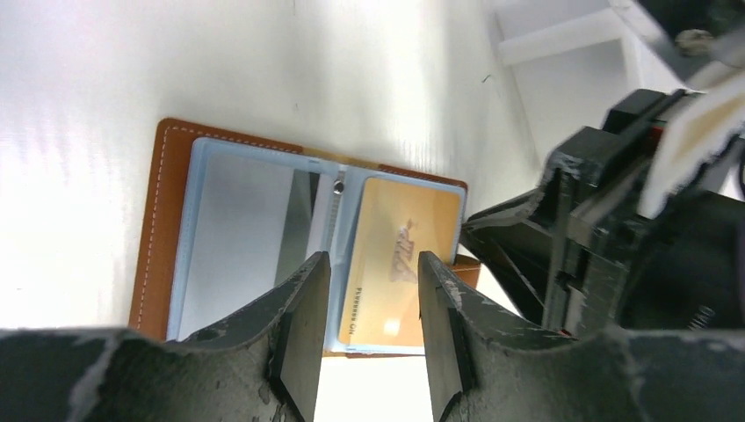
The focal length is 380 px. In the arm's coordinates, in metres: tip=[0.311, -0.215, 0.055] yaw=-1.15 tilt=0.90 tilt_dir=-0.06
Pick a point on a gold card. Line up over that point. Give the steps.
Gold card: at (409, 214)
Spot straight below the gripper: (330, 242)
Error right in the image ≈ 0.041 m
Error up in the image ≈ 0.011 m
Image right, in the arm's axes = (cos(yaw), sin(yaw)) = (cos(-1.15), sin(-1.15)) = (0.408, -0.913)
Image up, in the arm's axes = (-sin(yaw), cos(yaw)) = (0.913, 0.408)
Move = error right × image right + error up × image up = 0.041 × (0.408, -0.913) + 0.011 × (0.913, 0.408) = (0.027, -0.033) m
New position = tip + move = (0.311, -0.215) + (0.027, -0.033) = (0.338, -0.248) m
Length of the move = √(0.027² + (-0.033)²) = 0.043 m
Lined up before the move (within 0.02 m)? 0.043 ≥ 0.02, so no
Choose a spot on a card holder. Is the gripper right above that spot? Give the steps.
Card holder: at (223, 245)
Spot straight below the gripper: (330, 242)
Error right in the image ≈ -0.048 m
Error up in the image ≈ 0.002 m
Image right, in the arm's axes = (cos(yaw), sin(yaw)) = (cos(-1.15), sin(-1.15)) = (0.408, -0.913)
Image up, in the arm's axes = (-sin(yaw), cos(yaw)) = (0.913, 0.408)
Move = error right × image right + error up × image up = -0.048 × (0.408, -0.913) + 0.002 × (0.913, 0.408) = (-0.018, 0.045) m
New position = tip + move = (0.311, -0.215) + (-0.018, 0.045) = (0.293, -0.170) m
Length of the move = √((-0.018)² + 0.045²) = 0.048 m
Lined up (within 0.02 m)? 0.048 ≥ 0.02, so no
